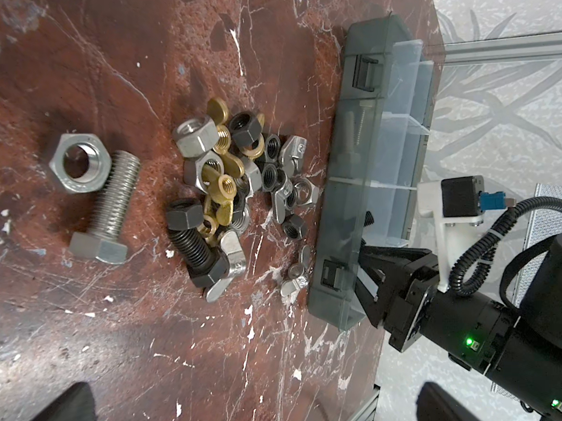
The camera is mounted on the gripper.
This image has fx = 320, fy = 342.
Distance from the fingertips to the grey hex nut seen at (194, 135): 12 centimeters.
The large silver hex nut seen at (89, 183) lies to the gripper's left.
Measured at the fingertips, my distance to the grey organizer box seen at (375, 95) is 29 centimeters.
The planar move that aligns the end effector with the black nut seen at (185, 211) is 4 centimeters to the left and 1 centimeter up.
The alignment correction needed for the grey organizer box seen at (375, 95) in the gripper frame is 11 centimeters to the right and 5 centimeters up.
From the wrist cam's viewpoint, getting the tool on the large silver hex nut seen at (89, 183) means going up.
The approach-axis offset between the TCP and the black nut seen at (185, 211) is 10 centimeters.
